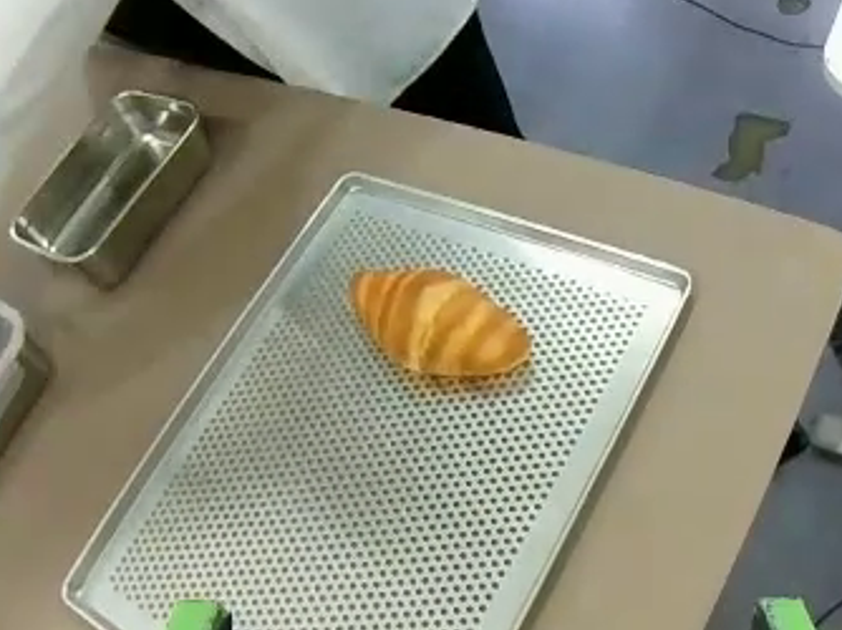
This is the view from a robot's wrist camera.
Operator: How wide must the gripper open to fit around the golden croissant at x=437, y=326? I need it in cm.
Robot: 7.6 cm
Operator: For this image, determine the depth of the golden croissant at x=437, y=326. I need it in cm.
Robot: 60.2 cm
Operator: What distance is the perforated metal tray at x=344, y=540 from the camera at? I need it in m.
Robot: 0.585 m
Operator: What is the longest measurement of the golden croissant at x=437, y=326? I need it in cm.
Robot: 11.7 cm
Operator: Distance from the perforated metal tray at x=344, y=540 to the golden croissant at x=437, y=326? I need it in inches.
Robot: 6.1 in
